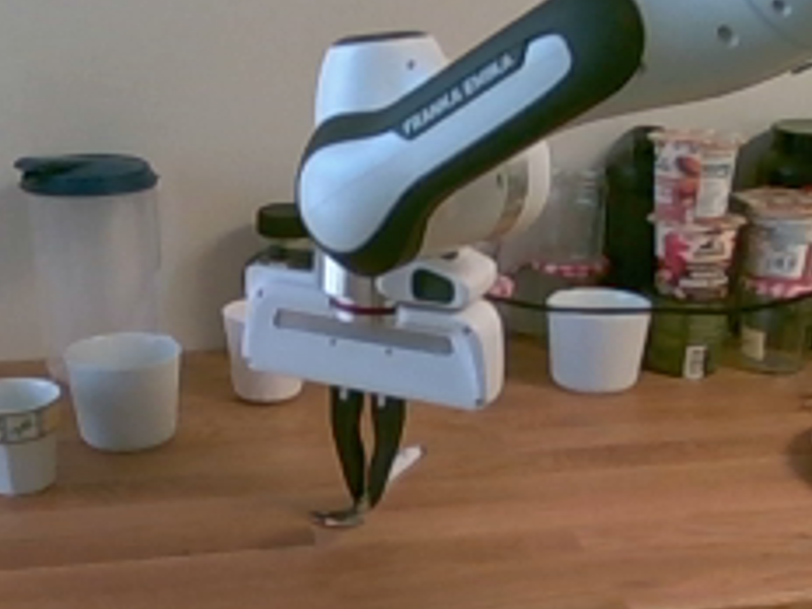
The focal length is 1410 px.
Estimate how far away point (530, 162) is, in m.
0.89
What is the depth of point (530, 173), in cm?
89.2
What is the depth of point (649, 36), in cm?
71.5
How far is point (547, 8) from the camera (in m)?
0.73
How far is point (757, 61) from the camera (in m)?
0.72
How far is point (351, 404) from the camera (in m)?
1.06
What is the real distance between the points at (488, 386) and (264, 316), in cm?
18.0
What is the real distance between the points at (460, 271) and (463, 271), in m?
0.003
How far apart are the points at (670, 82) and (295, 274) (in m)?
0.38
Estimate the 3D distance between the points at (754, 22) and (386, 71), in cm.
28.3
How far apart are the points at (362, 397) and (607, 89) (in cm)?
37.7
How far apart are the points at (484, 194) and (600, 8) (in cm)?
17.1
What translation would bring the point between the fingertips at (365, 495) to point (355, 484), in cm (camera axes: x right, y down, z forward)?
-0.8, -0.8, -1.2
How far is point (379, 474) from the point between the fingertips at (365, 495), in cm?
3.2
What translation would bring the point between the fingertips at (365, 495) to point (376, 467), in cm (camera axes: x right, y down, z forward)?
0.8, -2.1, -2.7
